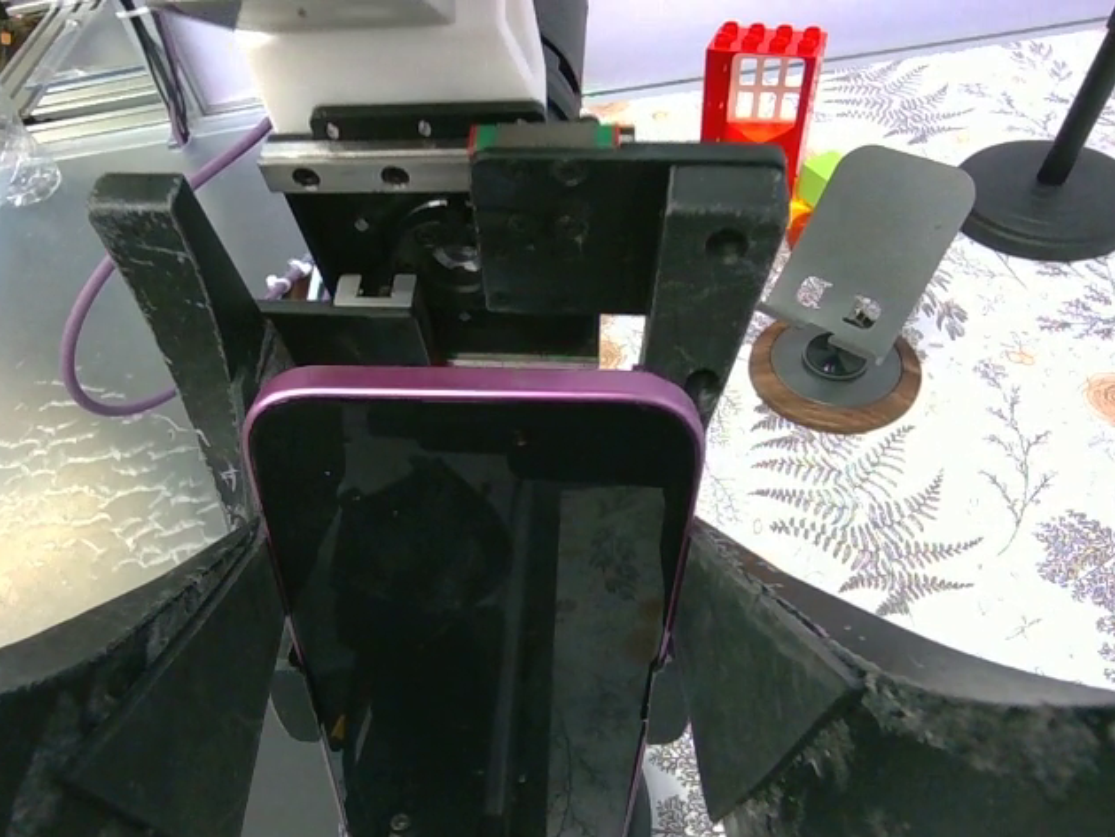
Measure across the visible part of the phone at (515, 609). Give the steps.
True size ≈ 6.7 cm
Edges: (286, 609), (672, 609)
Size in pixels = 672 - 286 = 386 px
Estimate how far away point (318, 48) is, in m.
0.143
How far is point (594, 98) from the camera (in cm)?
68.5
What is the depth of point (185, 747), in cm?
9.6
